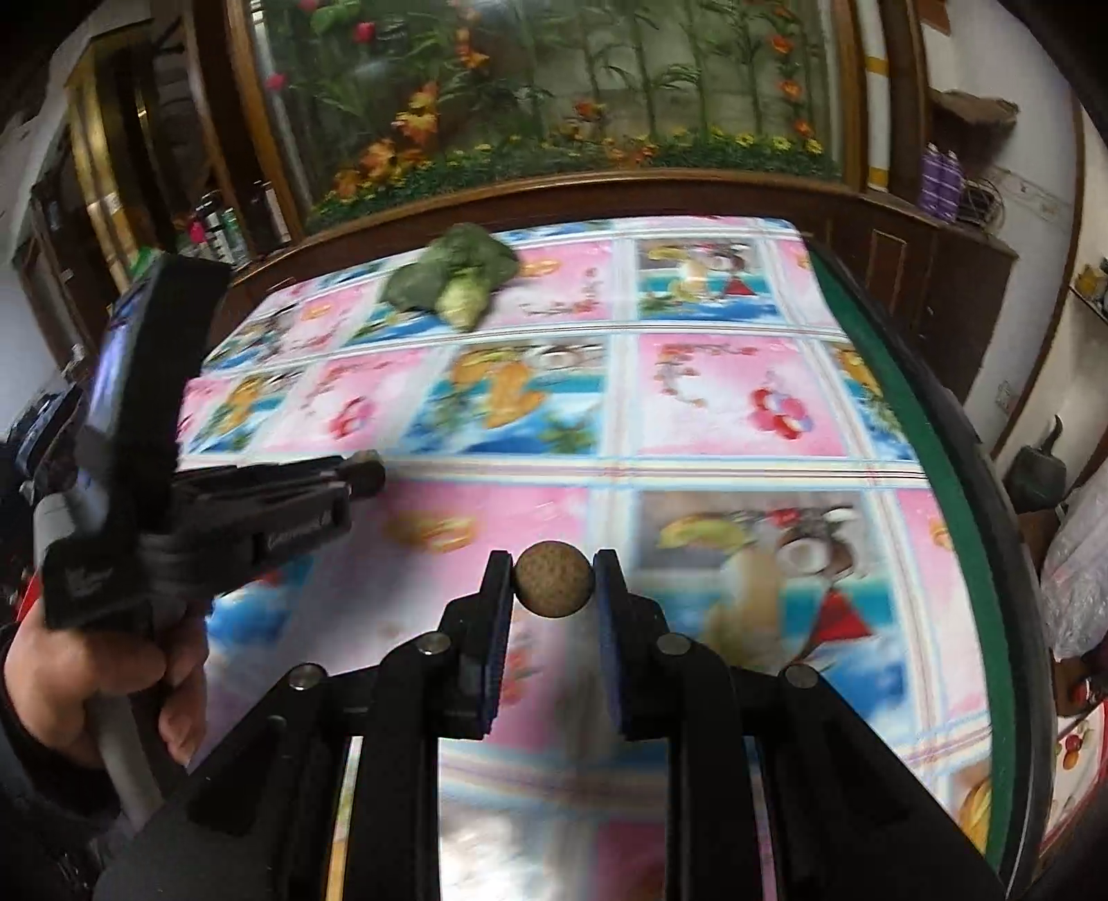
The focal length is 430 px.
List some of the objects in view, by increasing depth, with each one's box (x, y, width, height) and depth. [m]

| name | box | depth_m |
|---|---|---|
| artificial flower | [573, 100, 32, 22] | 0.832 |
| artificial flower | [359, 139, 36, 42] | 0.937 |
| artificial flower | [334, 169, 27, 31] | 1.015 |

